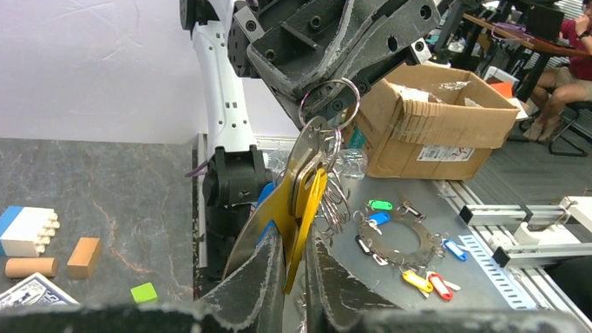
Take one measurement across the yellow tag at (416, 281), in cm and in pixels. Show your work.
True span ≈ 5.0 cm
Edge pixels: (403, 272), (432, 291)
Span in pixels = sqrt((432 - 403)^2 + (291 - 272)^2) = 35 px
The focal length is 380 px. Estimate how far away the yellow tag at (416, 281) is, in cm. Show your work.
Distance from the camera = focal length * true span / span in pixels = 380 * 5.0 / 35 = 54.3 cm
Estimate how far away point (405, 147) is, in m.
0.746
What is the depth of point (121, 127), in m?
0.763
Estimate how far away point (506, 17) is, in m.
3.316
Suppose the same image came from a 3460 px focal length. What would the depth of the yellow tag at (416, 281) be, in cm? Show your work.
Distance from the camera = focal length * true span / span in pixels = 3460 * 5.0 / 35 = 494.3 cm
